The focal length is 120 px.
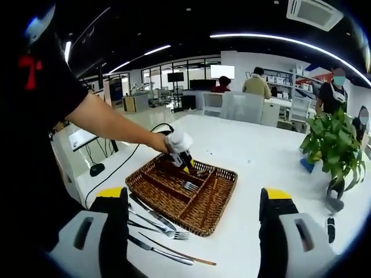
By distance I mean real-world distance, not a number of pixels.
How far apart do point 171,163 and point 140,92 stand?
569.2 cm

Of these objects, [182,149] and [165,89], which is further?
[165,89]

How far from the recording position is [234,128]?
0.922 meters

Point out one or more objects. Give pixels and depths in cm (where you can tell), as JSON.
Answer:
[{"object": "counter", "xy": [261, 150], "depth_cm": 61.3}, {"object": "potted plant", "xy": [330, 145]}, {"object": "tray", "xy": [226, 200]}, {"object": "fork", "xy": [187, 184], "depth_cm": 42.0}]

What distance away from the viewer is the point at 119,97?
5732 mm

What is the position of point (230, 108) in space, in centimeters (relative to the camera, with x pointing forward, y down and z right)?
(122.8, -27.5, 39.8)

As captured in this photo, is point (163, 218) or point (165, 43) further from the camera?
point (165, 43)

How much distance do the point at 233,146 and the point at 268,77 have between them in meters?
4.914

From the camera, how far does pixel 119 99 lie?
574.2 centimetres

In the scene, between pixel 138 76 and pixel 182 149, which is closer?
pixel 182 149

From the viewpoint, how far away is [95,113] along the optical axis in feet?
0.759

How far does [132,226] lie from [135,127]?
320 millimetres

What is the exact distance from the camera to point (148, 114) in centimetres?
474.9

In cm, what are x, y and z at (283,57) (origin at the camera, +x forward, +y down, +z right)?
(320.1, -322.0, 377.3)

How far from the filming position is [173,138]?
0.359m

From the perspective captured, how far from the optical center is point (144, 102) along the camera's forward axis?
513.0cm

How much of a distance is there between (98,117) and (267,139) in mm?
896

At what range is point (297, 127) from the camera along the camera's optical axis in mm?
2147
